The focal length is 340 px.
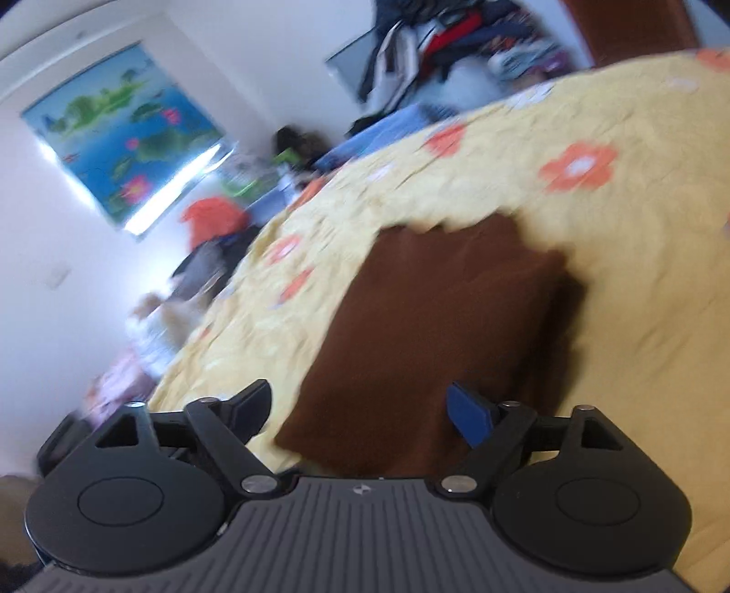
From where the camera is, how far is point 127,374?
0.84 m

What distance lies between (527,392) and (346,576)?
167 millimetres

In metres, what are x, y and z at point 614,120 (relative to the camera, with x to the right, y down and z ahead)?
(0.315, -0.232, 0.287)

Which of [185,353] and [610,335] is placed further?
[185,353]

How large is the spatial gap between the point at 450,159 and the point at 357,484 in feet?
1.73

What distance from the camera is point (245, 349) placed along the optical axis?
493 mm

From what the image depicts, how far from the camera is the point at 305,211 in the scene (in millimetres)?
779

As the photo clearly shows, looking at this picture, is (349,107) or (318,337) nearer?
(318,337)

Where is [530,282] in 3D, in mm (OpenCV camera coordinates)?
(109, -16, 201)

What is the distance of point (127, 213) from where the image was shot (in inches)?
73.34

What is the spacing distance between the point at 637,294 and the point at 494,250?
0.12 m

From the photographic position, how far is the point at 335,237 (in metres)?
0.56

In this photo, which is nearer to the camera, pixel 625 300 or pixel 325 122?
pixel 625 300

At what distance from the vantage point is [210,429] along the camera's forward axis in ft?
0.24

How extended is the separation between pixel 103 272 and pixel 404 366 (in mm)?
2295

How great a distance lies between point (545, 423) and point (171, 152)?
109.60 inches

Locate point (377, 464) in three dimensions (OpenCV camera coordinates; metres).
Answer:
(0.009, 0.101, 0.200)

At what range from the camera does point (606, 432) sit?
0.07 metres

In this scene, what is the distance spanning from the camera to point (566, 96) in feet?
1.30

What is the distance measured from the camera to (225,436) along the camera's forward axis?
0.07 m

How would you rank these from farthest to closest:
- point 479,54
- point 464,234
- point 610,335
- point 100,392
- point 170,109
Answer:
point 170,109 → point 479,54 → point 100,392 → point 464,234 → point 610,335

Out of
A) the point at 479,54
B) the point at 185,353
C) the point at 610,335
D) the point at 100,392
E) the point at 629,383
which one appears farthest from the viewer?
the point at 479,54

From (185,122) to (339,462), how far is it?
287.2 centimetres
